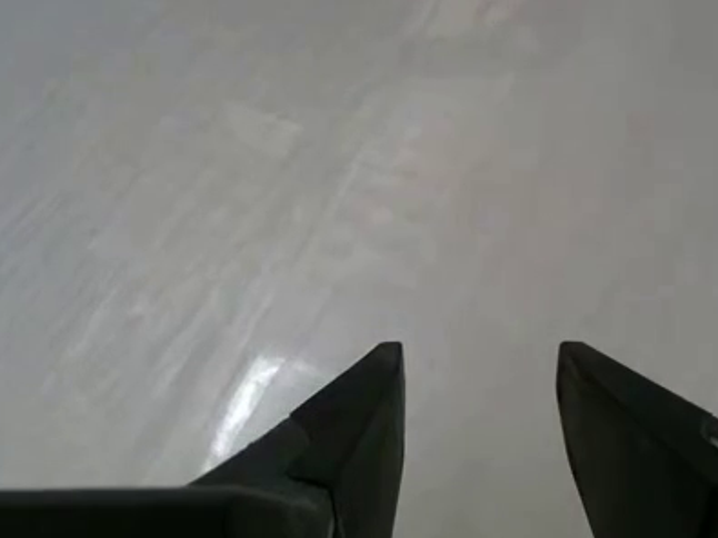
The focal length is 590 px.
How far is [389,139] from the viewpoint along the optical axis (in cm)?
28.2

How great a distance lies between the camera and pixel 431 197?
0.271 m

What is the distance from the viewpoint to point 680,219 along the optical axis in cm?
27.0

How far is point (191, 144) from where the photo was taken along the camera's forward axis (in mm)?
278

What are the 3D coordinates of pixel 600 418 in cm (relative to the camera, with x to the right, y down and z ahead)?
(3.5, 2.2, 8.1)

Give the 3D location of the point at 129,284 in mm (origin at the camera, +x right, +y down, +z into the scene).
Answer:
(-92, 6, 250)

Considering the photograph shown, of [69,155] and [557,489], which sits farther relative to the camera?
[69,155]

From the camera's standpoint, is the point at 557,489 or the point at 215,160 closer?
the point at 557,489

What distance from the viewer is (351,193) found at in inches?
10.63

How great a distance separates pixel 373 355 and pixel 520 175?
0.662ft

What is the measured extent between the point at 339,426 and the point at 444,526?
165 millimetres

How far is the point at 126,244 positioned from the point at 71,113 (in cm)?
7.3

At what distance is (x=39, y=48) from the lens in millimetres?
295

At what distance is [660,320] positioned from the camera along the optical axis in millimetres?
250

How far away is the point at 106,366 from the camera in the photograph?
0.778ft

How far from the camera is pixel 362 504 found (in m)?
0.072

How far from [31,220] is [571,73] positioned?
0.872ft

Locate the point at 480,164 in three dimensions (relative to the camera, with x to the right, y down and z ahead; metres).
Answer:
(0.059, -0.050, 0.279)

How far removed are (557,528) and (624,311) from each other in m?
0.097

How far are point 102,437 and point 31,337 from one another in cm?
5.0
